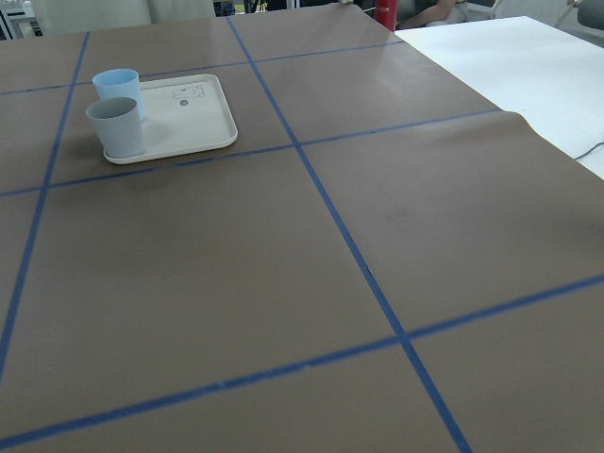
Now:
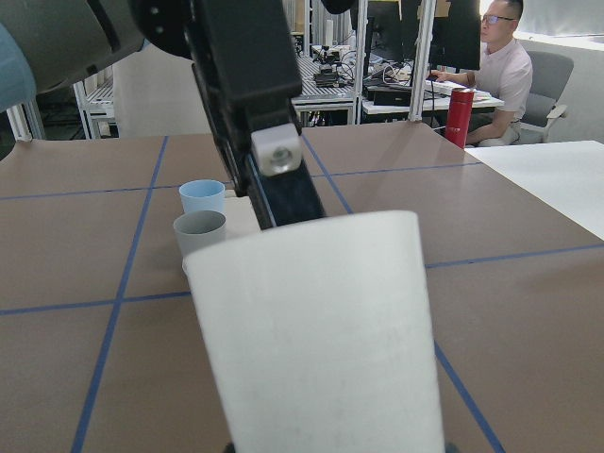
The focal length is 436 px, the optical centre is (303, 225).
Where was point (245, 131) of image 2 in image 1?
moved
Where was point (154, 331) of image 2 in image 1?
[79, 209]
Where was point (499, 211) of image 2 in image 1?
[410, 86]
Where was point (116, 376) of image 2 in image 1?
[46, 245]
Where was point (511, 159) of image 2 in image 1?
[443, 38]
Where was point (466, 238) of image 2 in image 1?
[374, 112]
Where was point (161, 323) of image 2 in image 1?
[86, 202]
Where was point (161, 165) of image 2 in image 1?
[83, 61]
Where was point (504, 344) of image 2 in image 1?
[387, 196]
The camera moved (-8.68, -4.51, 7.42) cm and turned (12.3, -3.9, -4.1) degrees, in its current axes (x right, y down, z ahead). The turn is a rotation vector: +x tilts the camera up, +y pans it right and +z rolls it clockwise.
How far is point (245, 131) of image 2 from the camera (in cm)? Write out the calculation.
Match in image 1: it moved, so can't triangulate
Depth by eye ≈ 17.4 cm
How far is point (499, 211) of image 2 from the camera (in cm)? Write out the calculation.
Match in image 1: (410, 86)
Lens distortion: small
With the camera's turn undone = (410, 86) rotated by (-12.3, 3.9, 4.1) degrees = (443, 191)
Disparity in x = 443 - 499 = -56 px
Pixels from centre = 443 - 303 = 140 px
Depth = (focal length · move right - pixels from centre · move ahead) / disparity = (436 · (-8.68) - 140 · 7.42) / (-56) = (-3784.48 - 1038.8) / (-56) = -4823.28 / (-56) = 86.1 cm
